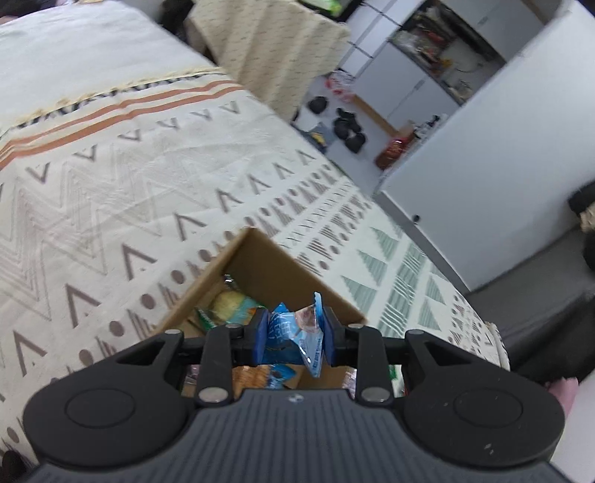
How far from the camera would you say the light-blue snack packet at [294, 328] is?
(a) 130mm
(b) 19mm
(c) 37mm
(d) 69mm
(a)

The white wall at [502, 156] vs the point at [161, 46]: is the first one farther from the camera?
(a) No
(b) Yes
(b)

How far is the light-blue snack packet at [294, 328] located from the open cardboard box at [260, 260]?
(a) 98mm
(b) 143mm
(b)

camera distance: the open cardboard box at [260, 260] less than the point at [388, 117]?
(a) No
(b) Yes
(b)

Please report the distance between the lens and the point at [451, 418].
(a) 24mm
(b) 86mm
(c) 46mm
(c)

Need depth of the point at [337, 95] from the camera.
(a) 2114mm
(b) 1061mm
(a)

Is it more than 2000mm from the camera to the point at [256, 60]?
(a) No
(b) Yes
(a)

